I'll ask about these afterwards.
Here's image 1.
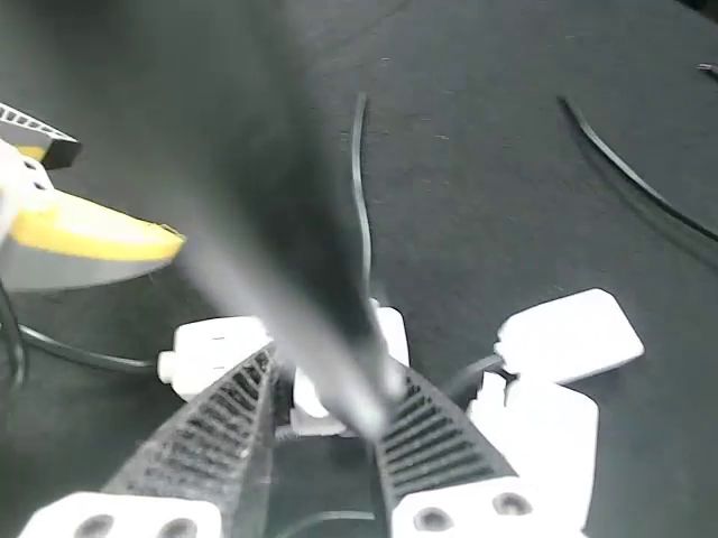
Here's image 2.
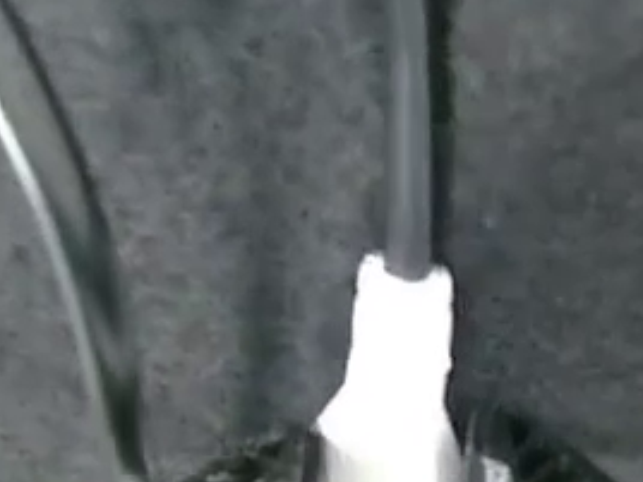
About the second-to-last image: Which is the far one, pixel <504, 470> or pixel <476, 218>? pixel <476, 218>
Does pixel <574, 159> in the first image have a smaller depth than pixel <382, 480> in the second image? no
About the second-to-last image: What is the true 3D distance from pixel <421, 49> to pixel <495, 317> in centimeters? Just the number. 16.1
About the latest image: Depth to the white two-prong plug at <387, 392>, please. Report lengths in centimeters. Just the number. 11.5
